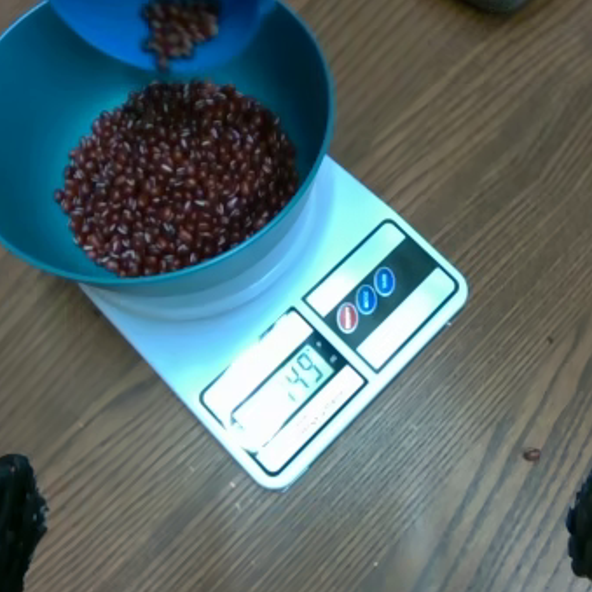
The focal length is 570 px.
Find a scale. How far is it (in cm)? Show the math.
Location: (278, 348)
Opposite edges: (176, 395), (381, 201)
Apparent span = sqrt((381 - 176)^2 + (395 - 201)^2) = 282 px
Actual span: about 15.1 cm
Depth = focal length * actual span / apparent span = 570 * 15.1 / 282 = 30.5 cm
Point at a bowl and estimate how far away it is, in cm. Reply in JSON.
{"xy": [46, 82], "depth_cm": 28.9}
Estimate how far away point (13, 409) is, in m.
0.304
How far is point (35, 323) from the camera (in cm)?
32.2
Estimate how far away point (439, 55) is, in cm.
38.2
